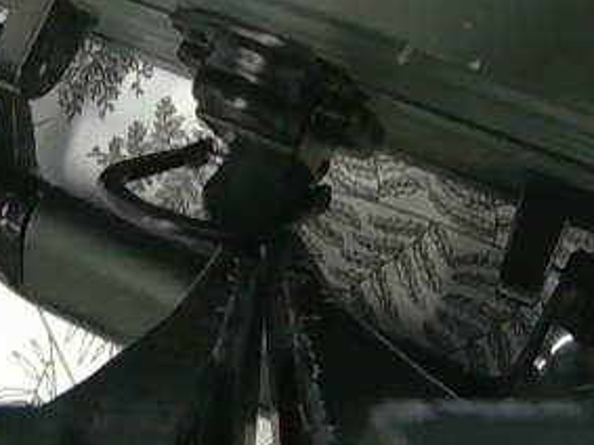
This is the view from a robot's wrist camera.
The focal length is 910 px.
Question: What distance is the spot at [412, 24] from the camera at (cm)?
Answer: 9.8 cm.

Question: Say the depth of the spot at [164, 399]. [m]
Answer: 0.082 m.

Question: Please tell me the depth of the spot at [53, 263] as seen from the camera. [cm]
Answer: 17.7 cm.

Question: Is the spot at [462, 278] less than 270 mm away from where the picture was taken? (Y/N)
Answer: Y.

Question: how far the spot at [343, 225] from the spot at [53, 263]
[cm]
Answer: 5.9 cm.

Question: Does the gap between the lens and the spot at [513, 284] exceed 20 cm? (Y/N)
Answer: N.

